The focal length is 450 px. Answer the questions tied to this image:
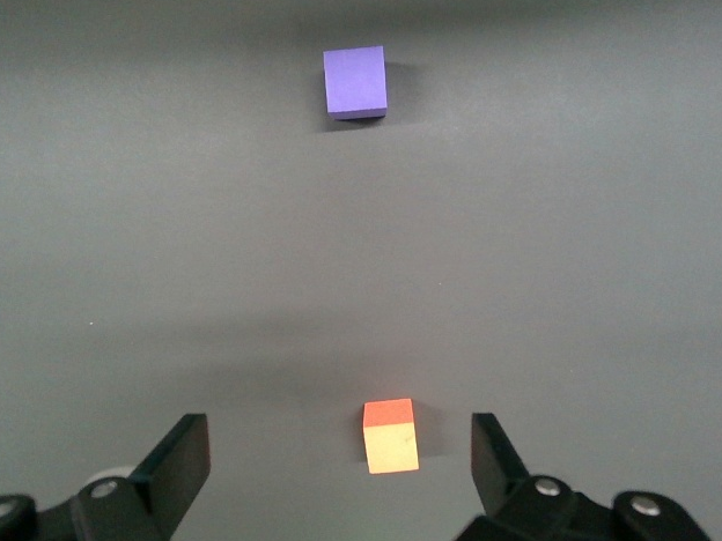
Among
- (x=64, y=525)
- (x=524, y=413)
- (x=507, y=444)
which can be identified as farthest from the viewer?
(x=524, y=413)

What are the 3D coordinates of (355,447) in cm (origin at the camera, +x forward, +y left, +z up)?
(60.3, 0.7, -24.0)

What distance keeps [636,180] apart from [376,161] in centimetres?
30.5

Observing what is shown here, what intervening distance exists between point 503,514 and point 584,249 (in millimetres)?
506

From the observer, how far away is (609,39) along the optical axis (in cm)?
49.1

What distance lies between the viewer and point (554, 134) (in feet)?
1.682

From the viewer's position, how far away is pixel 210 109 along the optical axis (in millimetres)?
524

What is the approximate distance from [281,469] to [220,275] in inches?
11.10

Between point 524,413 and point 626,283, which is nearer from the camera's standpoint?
point 626,283

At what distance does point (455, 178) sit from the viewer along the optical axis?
528 millimetres

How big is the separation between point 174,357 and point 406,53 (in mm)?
476

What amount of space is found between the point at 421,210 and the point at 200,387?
1.218 ft

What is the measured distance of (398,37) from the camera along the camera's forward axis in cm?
50.0

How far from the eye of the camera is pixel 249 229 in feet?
1.805

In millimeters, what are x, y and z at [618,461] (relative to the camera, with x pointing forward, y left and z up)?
(589, -342, -255)

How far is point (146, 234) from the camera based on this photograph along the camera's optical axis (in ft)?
1.829

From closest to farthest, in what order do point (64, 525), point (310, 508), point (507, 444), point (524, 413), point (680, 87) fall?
point (64, 525) < point (507, 444) < point (680, 87) < point (524, 413) < point (310, 508)

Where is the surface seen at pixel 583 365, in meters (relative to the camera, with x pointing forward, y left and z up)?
(0.566, -0.283, -0.121)

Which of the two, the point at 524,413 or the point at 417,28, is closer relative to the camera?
the point at 417,28

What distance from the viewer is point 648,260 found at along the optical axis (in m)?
0.536

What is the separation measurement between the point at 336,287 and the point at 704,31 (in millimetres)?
499

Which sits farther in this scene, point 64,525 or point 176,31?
point 176,31

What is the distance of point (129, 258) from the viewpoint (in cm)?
56.5
